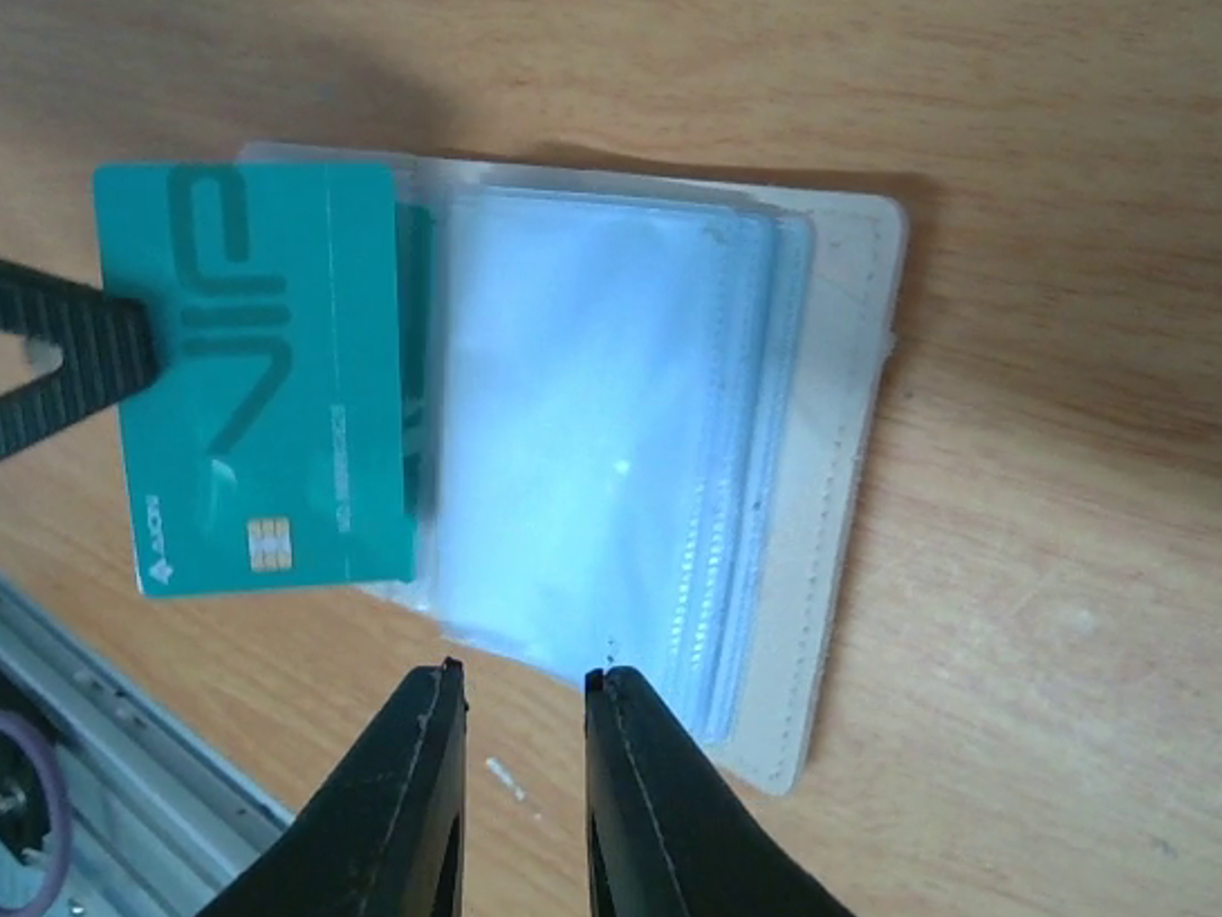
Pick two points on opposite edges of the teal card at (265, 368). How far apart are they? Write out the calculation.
True size ≈ 8.4 cm
Edges: (250, 163), (281, 586)
Apparent size = √((281 − 250)² + (586 − 163)²) = 424 px
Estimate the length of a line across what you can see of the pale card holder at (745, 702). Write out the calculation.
True size ≈ 9.9 cm
Edges: (532, 663), (575, 172)
Apparent size = √((575 − 532)² + (663 − 172)²) = 493 px
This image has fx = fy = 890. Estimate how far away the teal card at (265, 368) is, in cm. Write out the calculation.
Depth = focal length × true size / apparent size = 890 × 8.4 / 424 = 17.6 cm
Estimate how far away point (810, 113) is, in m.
0.140
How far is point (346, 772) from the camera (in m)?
0.069
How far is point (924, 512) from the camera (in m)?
0.140
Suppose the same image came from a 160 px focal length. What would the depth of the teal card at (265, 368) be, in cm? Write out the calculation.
Depth = focal length × true size / apparent size = 160 × 8.4 / 424 = 3.2 cm
